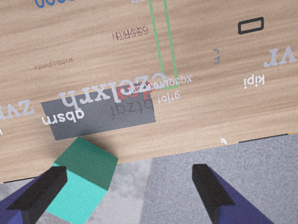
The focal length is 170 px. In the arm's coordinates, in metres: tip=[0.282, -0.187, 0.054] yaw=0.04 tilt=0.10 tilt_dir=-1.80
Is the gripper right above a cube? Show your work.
Cube: at (83, 181)
Where the gripper would land: (137, 129)
Error right in the picture ~ -0.039 m
Error up in the picture ~ -0.022 m
Picture right, in the arm's axes = (cos(yaw), sin(yaw)) = (cos(0.04), sin(0.04)) = (0.999, 0.040)
Picture up, in the arm's axes = (-sin(yaw), cos(yaw)) = (-0.040, 0.999)
Move = error right * picture right + error up * picture up = -0.039 * (0.999, 0.040) + (-0.022) * (-0.040, 0.999) = (-0.038, -0.024) m
Target = tip + move = (0.282, -0.187) + (-0.038, -0.024) = (0.244, -0.211) m
Distance to move = sqrt((-0.038)**2 + (-0.024)**2) = 0.045 m
Lined up (within 0.02 m)? 0.045 >= 0.02, so no
